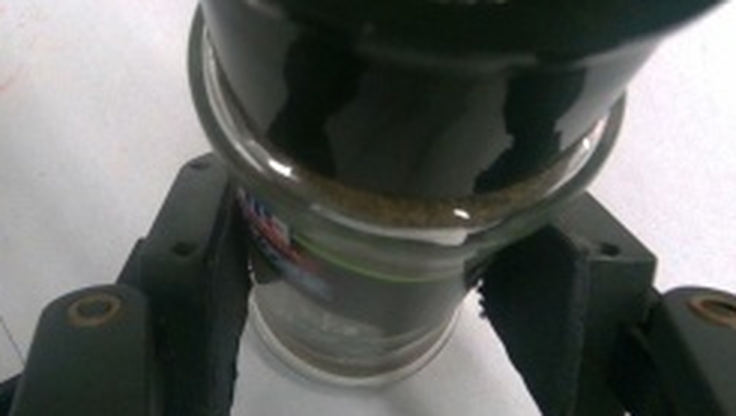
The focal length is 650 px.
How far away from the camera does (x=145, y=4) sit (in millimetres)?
156

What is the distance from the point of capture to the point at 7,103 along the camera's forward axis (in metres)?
0.141

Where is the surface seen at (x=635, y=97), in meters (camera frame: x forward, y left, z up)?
(0.153, -0.061, 0.026)

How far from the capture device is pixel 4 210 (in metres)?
0.131

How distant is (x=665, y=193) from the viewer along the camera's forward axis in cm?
14.4

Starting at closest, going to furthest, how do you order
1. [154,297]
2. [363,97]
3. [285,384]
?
[363,97] < [154,297] < [285,384]

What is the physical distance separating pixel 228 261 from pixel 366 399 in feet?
0.176

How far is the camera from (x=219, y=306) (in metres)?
0.075

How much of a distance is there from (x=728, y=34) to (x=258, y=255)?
0.453 ft

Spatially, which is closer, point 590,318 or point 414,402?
point 590,318

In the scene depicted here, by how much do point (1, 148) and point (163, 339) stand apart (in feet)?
0.308

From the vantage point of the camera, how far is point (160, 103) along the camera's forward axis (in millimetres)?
144

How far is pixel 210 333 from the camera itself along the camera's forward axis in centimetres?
7.2

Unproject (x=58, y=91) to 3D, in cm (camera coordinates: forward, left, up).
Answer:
(14.4, 7.2, 2.7)

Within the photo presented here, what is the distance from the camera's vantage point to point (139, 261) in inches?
2.79

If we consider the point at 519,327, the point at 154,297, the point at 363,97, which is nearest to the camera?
the point at 363,97

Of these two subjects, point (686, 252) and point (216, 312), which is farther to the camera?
point (686, 252)

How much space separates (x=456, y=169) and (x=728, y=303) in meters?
0.040

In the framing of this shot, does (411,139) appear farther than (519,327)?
No

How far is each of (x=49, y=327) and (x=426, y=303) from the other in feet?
0.133

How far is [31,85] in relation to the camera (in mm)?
144

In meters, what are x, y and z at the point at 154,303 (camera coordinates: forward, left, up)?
(0.069, 0.023, -0.010)

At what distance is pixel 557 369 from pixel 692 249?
7.4 centimetres
